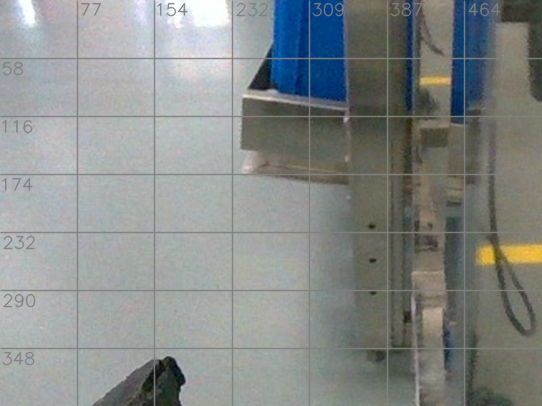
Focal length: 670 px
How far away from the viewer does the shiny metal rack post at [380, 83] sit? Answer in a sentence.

The photo places the shiny metal rack post at [380, 83] at a depth of 70.7 centimetres.

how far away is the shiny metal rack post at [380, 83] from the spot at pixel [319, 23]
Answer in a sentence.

distance from the spot at pixel [319, 23] to the shiny metal rack post at [380, 83] is roughly 13.2 centimetres

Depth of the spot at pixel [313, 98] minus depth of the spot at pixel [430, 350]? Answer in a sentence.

From the camera, the spot at pixel [313, 98] is more distant than the spot at pixel [430, 350] by 14.0 centimetres.

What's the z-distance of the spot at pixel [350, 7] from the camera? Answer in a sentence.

The distance between the camera and the spot at pixel [350, 7] comes out to 67.6 centimetres.

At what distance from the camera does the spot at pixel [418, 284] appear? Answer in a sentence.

The distance from the camera to the spot at pixel [418, 284] is 72.5 centimetres.

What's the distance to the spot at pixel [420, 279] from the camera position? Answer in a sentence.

From the lens, the spot at pixel [420, 279] is about 73.2 centimetres away.

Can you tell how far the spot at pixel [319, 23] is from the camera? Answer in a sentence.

The distance between the lens and the spot at pixel [319, 23] is 79.1 centimetres.

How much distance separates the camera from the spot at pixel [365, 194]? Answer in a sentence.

Measured from the camera, the spot at pixel [365, 194] is 77.1 centimetres away.

